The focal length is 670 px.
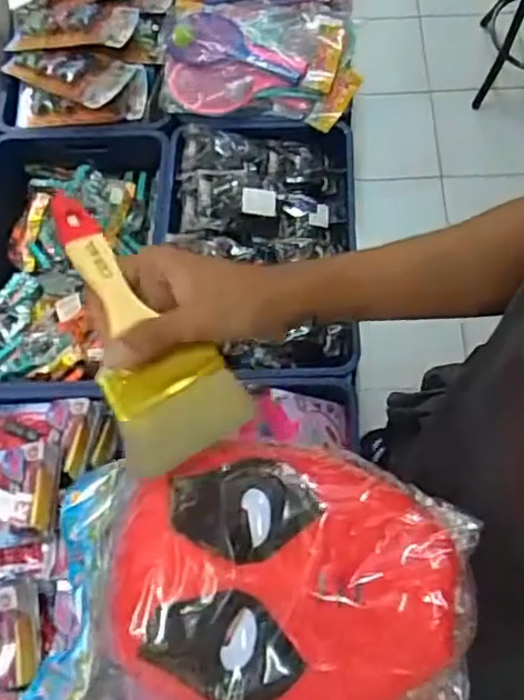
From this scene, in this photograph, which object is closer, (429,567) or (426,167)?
(429,567)

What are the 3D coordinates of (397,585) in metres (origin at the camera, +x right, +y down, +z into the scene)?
(0.070, 0.119, 0.355)

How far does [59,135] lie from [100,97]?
0.433ft

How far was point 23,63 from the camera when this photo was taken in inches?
59.15

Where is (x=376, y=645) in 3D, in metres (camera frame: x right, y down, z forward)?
(0.060, 0.150, 0.362)

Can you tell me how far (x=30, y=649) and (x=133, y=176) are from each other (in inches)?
38.24

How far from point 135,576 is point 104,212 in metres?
1.236

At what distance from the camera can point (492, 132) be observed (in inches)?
68.86

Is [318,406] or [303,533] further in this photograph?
[318,406]

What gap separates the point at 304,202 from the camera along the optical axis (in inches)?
56.27

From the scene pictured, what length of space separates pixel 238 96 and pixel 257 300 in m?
1.133

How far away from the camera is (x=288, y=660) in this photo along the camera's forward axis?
366 mm

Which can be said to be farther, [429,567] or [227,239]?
[227,239]

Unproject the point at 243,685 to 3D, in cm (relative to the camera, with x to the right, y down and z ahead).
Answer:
(-0.8, 17.0, 36.9)

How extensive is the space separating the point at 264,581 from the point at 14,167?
56.31 inches

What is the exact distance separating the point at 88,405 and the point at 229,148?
2.013 ft

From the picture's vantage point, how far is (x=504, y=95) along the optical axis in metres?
1.738

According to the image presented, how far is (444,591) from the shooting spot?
1.157ft

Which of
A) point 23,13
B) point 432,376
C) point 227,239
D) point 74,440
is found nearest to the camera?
point 432,376

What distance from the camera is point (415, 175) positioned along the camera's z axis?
5.691 ft

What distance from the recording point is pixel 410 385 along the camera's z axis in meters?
1.518

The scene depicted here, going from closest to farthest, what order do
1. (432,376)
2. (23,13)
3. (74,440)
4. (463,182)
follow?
(432,376) < (74,440) < (23,13) < (463,182)

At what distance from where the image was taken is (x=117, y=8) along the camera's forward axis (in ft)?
4.919
